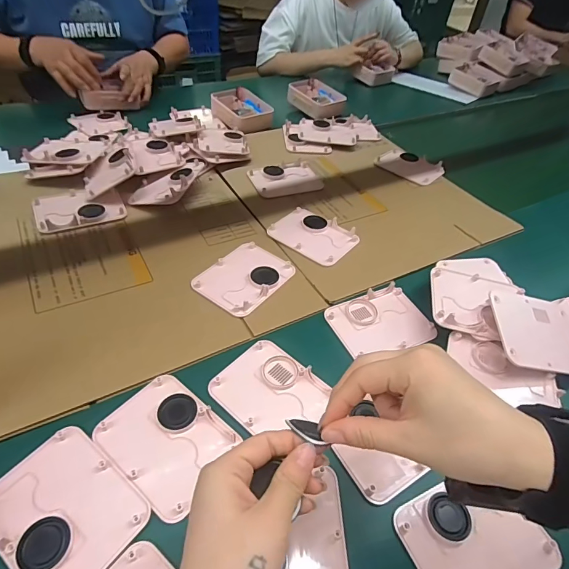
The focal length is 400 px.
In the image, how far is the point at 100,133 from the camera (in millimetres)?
834

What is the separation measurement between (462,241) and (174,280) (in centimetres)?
46.5

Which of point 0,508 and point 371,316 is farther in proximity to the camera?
point 371,316

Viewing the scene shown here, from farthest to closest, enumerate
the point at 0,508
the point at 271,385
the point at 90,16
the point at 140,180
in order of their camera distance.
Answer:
the point at 90,16 > the point at 140,180 > the point at 271,385 > the point at 0,508

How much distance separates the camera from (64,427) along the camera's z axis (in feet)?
1.26

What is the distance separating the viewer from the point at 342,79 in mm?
1330

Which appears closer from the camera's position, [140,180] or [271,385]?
[271,385]

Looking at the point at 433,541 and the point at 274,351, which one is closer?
the point at 433,541

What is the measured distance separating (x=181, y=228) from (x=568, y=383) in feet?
1.86

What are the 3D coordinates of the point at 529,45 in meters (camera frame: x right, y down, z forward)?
(0.857, -0.838, 1.389)

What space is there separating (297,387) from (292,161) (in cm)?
49.2

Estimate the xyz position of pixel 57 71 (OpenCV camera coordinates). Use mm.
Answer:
(-481, -451, 840)

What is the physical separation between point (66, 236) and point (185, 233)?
0.17 metres

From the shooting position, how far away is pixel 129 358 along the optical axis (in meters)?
0.45

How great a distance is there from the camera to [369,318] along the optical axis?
525mm

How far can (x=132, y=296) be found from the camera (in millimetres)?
514

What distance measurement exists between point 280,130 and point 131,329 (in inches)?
23.39

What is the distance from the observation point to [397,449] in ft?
0.77

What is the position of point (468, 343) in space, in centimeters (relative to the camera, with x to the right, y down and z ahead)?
(22.0, 7.1, 47.3)

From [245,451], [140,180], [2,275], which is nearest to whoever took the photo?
[245,451]

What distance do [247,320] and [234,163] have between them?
393mm

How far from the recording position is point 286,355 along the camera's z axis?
468 millimetres

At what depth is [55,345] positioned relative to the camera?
446mm
